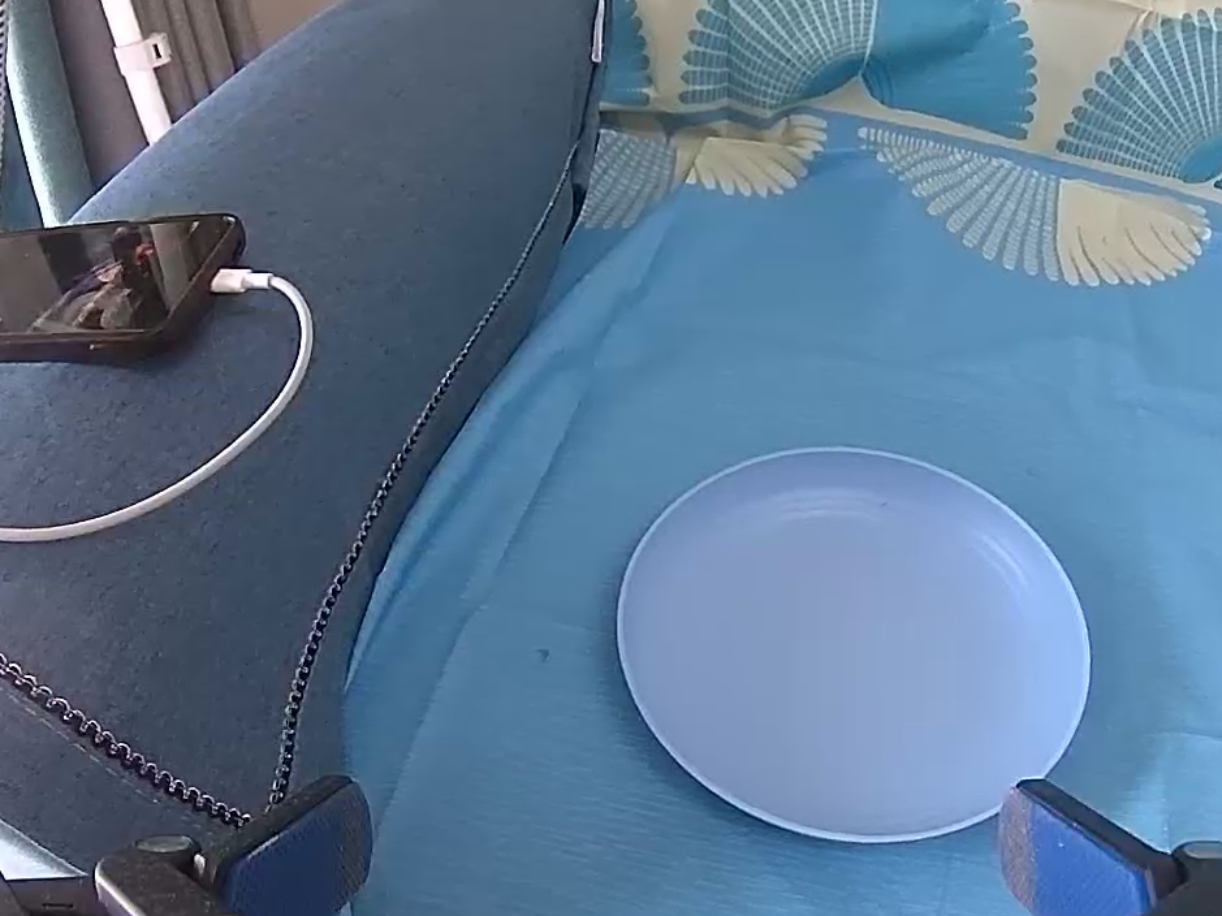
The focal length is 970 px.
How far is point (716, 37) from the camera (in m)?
0.61
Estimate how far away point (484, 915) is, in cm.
33.6
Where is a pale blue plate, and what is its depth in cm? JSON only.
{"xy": [850, 635], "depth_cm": 40.7}
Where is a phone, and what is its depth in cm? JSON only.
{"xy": [69, 290], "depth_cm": 30.1}
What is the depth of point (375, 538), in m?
0.41
